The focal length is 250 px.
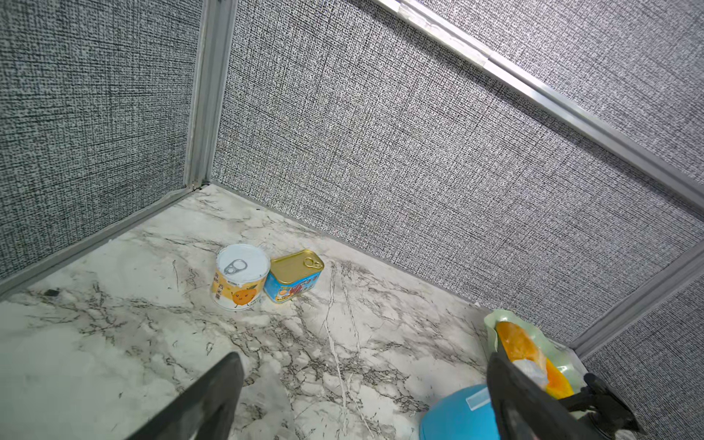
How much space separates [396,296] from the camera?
0.54 meters

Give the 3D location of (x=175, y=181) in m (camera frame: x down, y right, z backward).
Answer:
(-0.087, -0.398, -0.527)

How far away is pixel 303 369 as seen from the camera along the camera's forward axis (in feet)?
1.10

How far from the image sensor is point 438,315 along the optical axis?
55.4cm

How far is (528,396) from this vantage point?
6.9 cm

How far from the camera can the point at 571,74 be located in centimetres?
47.3

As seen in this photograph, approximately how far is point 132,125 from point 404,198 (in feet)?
1.77

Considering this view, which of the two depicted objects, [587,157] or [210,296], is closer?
[210,296]

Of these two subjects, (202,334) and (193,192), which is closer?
(202,334)

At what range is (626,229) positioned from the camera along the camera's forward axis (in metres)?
0.60

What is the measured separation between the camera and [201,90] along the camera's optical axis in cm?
50.8

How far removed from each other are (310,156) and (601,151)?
0.64m

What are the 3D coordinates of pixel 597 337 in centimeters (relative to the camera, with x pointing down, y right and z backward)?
(30.5, 68.3, -70.4)

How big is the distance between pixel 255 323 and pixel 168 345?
0.10 m

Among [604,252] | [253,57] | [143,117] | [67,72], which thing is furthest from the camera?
[604,252]

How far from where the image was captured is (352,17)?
1.491 ft

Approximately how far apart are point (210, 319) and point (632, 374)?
0.97 meters

